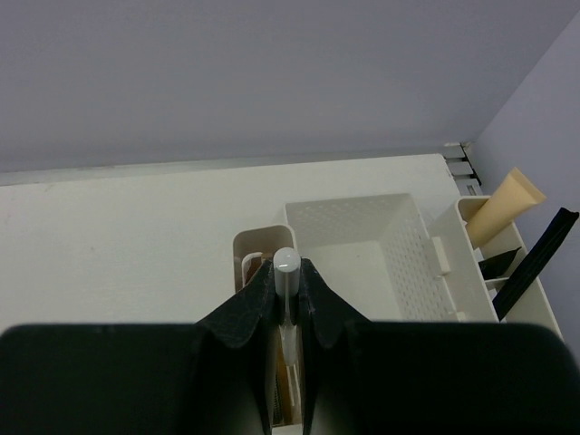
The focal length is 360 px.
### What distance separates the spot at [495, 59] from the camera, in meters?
0.391

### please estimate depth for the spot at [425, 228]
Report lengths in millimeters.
299

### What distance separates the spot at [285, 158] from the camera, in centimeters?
46.6

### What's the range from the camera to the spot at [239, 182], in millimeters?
426

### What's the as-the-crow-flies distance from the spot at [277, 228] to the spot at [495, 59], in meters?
0.331

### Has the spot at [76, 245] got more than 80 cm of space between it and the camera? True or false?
false

